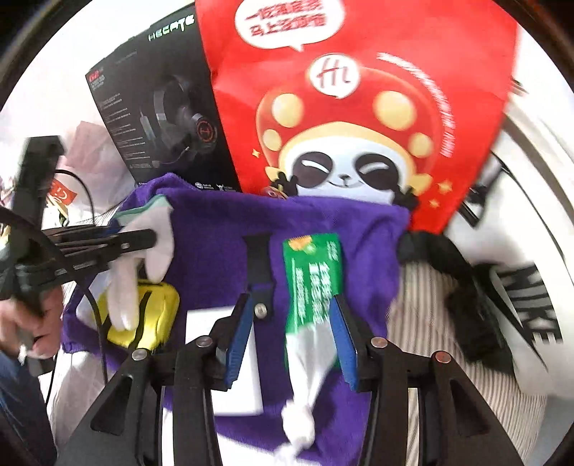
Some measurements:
Say the depth of the point at (365, 223). Give it in cm. Answer in JSON.
Answer:
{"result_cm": 18.5}
how far away is the point at (430, 114) from the camera in this shot
Give it in cm. Answer in JSON.
Answer:
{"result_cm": 11.0}
Estimate how far from the lens the point at (445, 167) is. Give it in cm. Answer in JSON.
Answer:
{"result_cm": 13.7}
depth from camera for the point at (298, 303)
Give it in cm. Answer in JSON.
Answer:
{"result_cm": 18.2}
From this vantage point, how far off is the point at (218, 375), in cm? Answer in JSON.
Answer:
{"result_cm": 6.3}
Tell me the distance from the viewpoint to the point at (151, 294). Give it in cm. Answer in JSON.
Answer:
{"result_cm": 17.0}
How much is the distance from the point at (218, 375) to the point at (430, 114), in cm? Answer in JSON.
Answer:
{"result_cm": 18.7}
Measure how far the point at (151, 294) and the point at (267, 368) are from each other. Give it in cm. Answer in JSON.
Answer:
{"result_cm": 12.3}
